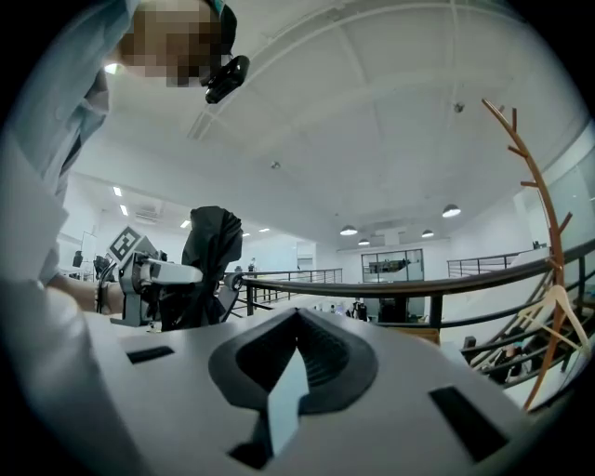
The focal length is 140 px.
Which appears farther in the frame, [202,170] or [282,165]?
[282,165]

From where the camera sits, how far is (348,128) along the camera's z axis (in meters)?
2.260

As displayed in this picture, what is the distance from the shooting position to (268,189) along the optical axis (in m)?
3.523

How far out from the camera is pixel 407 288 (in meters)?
0.584

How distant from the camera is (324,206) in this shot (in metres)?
5.441

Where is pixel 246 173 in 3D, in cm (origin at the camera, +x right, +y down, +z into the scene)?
(-126.9, -154.8, 302.0)

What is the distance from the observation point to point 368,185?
4024 mm

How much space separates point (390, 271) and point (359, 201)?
3593mm

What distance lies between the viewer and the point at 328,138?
8.277ft

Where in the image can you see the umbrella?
(211,248)

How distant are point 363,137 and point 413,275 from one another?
606.5cm

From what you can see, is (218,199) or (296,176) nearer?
(218,199)

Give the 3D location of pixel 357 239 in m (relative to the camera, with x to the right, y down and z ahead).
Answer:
(2.713, 0.042, 6.349)

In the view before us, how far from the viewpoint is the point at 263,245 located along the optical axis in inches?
236.36

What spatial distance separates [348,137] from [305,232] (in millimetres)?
3163

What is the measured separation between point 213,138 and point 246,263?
192.07 inches

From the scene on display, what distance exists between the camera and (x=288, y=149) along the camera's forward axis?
2814 mm

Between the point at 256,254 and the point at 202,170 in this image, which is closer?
the point at 202,170

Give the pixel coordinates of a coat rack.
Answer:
(526, 185)
